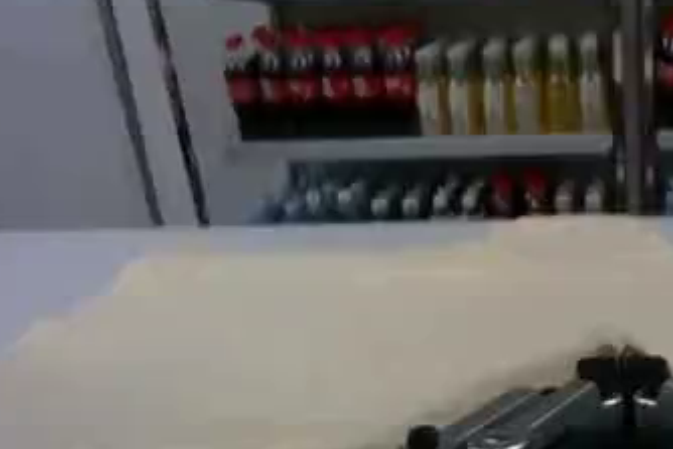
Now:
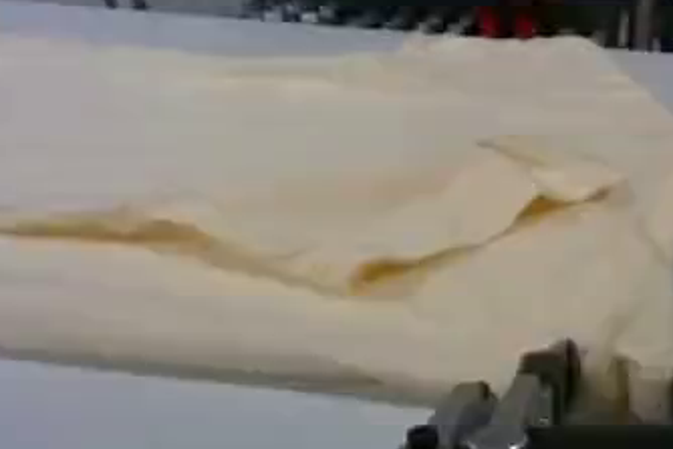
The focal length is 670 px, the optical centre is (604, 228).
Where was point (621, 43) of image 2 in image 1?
[619, 190]
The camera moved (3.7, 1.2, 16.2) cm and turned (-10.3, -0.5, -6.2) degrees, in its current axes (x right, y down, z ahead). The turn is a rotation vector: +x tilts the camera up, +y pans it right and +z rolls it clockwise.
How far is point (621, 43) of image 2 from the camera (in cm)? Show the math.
In image 1: (619, 190)
Lens distortion: small
Without the rotation = (619, 190) rotated by (10.3, 0.5, 6.2) degrees = (636, 69)
Parallax in y = 69 - 43 = 26 px
Pixels from centre = 69 - 228 = -159 px
Depth = (focal length * move down - pixels from centre * move ahead) / parallax = (670 * 1.2 - (-159) * 16.2) / 26 = (804 - (-2575.8)) / 26 = 3379.8 / 26 = 130.0 cm
